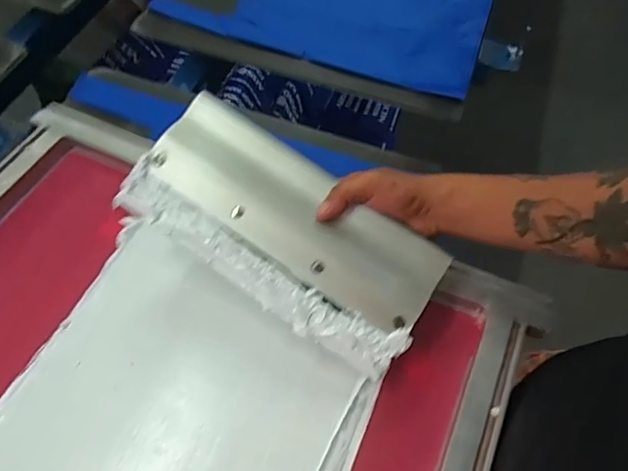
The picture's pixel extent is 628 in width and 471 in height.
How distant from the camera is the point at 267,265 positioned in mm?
470

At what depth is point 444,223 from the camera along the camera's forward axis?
487 millimetres

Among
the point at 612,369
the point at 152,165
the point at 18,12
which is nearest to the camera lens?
the point at 612,369

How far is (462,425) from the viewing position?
1.462 ft

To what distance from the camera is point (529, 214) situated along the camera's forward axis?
44.7cm

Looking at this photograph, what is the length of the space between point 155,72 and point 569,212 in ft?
3.910

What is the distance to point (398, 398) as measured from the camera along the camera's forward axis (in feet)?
1.647

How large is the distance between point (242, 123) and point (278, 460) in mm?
327

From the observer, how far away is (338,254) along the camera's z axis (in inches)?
18.79

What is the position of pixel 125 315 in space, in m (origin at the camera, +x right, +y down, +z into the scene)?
(-0.202, 0.085, 0.527)

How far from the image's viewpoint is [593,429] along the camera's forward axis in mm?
326

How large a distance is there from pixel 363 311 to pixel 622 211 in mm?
237

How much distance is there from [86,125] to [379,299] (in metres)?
0.436

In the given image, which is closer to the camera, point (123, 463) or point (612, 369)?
point (612, 369)

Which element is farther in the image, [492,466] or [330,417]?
[330,417]

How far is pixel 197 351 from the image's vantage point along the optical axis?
1.701 feet

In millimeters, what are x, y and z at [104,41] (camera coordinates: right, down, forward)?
(-779, -720, 1828)

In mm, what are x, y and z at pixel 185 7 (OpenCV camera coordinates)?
(-233, -415, 894)

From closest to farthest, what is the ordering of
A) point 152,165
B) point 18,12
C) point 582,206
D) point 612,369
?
point 612,369 → point 582,206 → point 152,165 → point 18,12

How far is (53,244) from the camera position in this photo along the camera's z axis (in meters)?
0.559

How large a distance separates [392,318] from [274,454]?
17.2cm

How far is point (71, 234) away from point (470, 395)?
1.530 feet

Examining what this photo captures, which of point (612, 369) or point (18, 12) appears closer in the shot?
point (612, 369)
